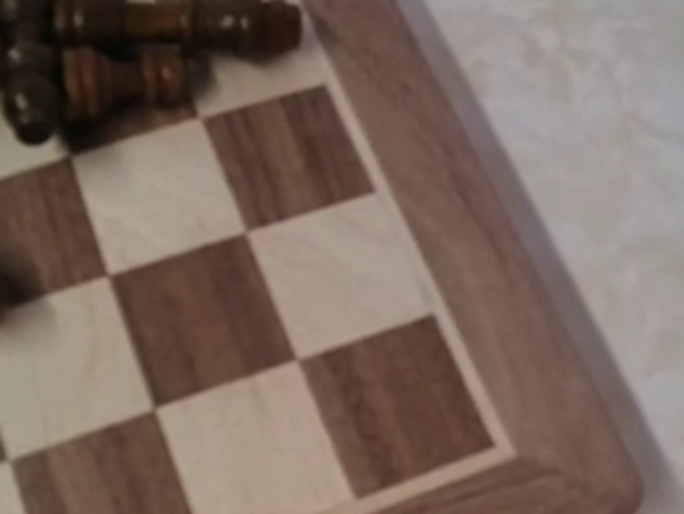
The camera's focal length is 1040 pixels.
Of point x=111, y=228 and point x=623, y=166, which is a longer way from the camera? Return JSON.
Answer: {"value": "point x=623, y=166"}
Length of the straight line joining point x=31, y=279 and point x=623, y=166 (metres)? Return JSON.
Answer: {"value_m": 0.148}
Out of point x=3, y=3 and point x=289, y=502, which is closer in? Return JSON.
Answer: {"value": "point x=289, y=502"}
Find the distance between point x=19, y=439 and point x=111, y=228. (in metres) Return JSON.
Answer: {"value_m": 0.048}
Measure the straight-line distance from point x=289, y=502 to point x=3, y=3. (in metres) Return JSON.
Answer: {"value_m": 0.125}
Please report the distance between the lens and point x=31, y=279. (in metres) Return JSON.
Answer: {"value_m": 0.211}
